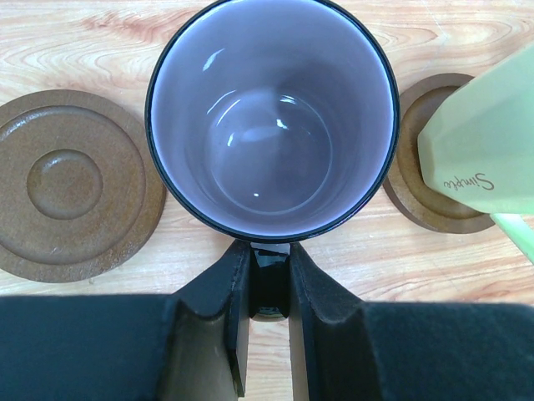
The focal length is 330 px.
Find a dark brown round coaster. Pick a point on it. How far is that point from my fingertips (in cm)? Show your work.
Where the fingertips would meet: pixel (270, 244), depth ≈ 14.9 cm
Dark brown round coaster: pixel (82, 195), depth ≈ 18.8 cm
Forward = object depth − fingertip depth = 18.8 − 14.9 = 3.9 cm
Right of the fingertips ≈ -11.0 cm
Down from the fingertips ≈ -2.3 cm
Straight-line distance = √(forward² + right² + down²) = √(3.9² + (-11.0)² + (-2.3)²) = 11.9 cm
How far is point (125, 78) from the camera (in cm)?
20.1
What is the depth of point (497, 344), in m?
0.032
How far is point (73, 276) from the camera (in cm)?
18.1
